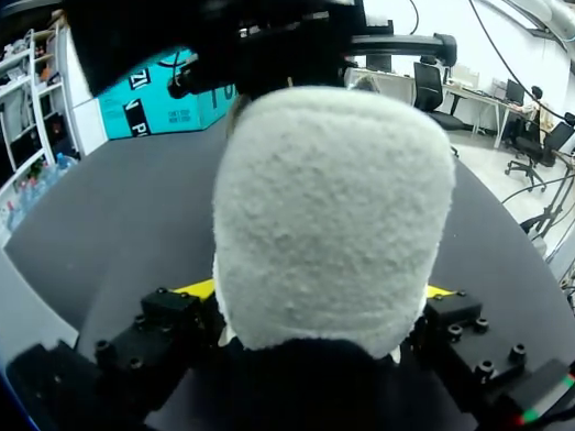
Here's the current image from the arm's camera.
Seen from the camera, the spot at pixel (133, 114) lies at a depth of 35.4 cm.
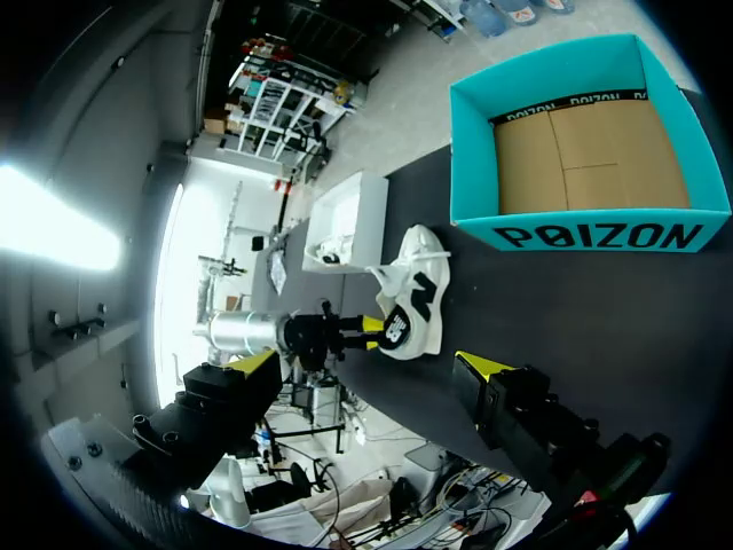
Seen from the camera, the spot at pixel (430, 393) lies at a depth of 47.1 cm.
